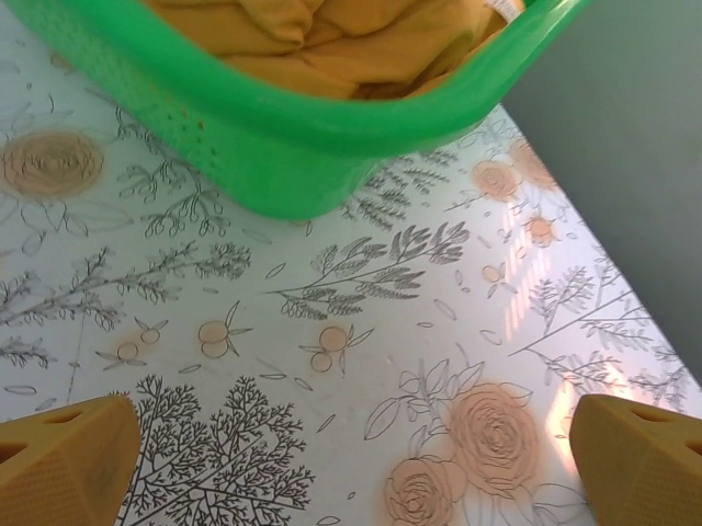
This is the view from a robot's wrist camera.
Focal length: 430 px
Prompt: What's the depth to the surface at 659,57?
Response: 31.4 centimeters

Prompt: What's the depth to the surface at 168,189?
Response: 19.3 centimeters

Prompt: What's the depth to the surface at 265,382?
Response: 16.4 centimeters

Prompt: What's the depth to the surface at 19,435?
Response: 7.3 centimeters

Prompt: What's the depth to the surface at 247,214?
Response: 19.7 centimeters

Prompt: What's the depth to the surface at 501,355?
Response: 19.6 centimeters

